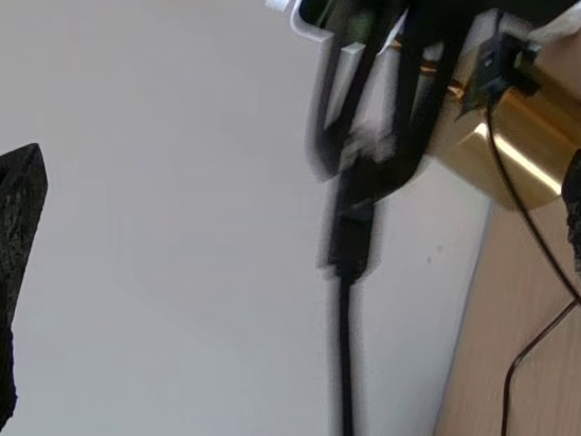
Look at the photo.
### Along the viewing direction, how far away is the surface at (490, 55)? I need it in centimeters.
The surface at (490, 55) sits about 56.2 centimeters away.

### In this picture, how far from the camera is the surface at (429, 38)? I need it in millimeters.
That's 196 millimeters.

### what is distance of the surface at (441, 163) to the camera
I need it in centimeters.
The camera is 60.8 centimeters from the surface at (441, 163).

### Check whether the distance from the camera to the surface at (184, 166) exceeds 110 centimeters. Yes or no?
no

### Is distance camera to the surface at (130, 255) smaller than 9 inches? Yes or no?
no

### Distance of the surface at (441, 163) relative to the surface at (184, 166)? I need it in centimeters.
roughly 23.1 centimeters

